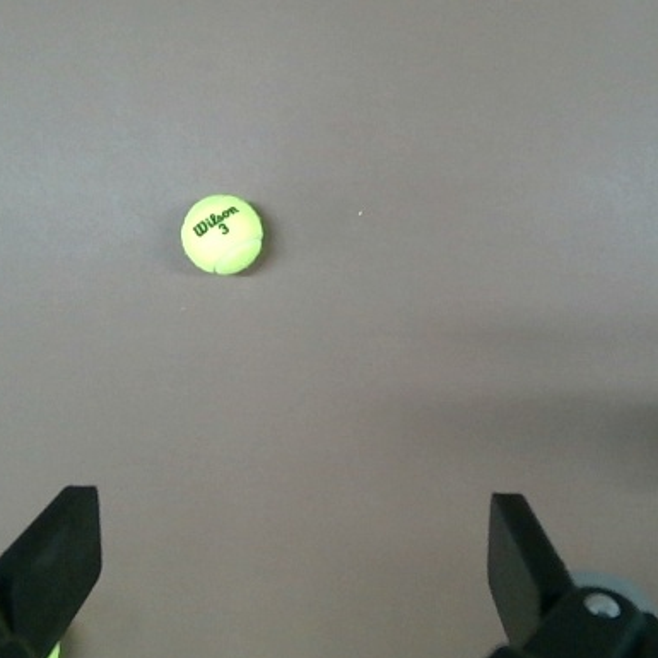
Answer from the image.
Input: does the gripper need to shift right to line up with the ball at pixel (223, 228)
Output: No
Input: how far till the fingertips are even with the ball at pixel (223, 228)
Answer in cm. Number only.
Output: 39.0
